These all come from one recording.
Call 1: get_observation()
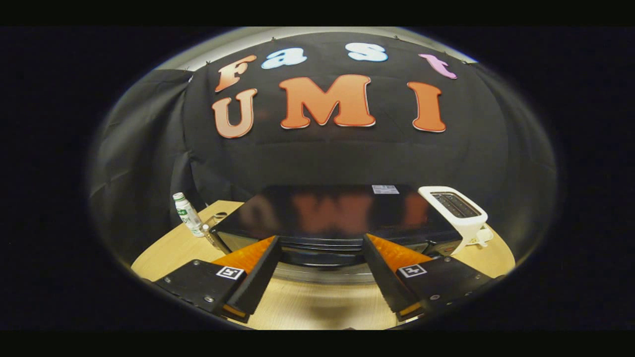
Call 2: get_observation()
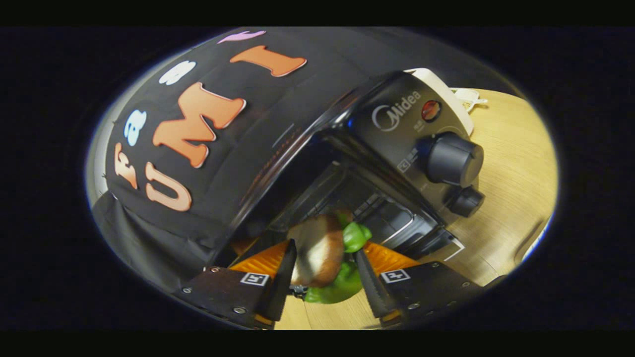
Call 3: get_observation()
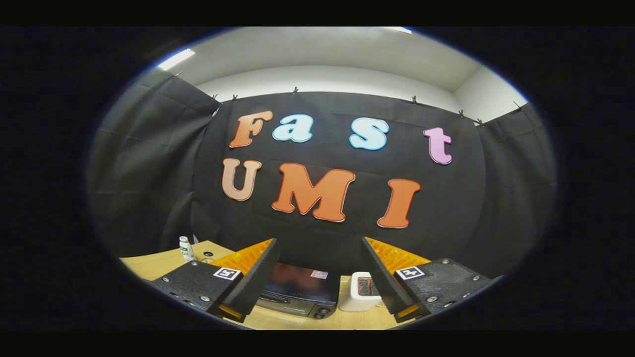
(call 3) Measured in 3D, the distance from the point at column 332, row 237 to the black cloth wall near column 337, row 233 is 0.038 m.
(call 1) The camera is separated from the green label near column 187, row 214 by 0.412 m.
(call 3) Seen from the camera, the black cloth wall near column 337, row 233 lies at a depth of 0.759 m.
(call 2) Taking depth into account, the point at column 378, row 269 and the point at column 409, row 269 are 0.019 m apart.
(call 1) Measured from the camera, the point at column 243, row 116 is 0.653 m away.
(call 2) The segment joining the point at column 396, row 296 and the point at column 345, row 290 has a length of 0.066 m.
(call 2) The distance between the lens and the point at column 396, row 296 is 0.051 m.
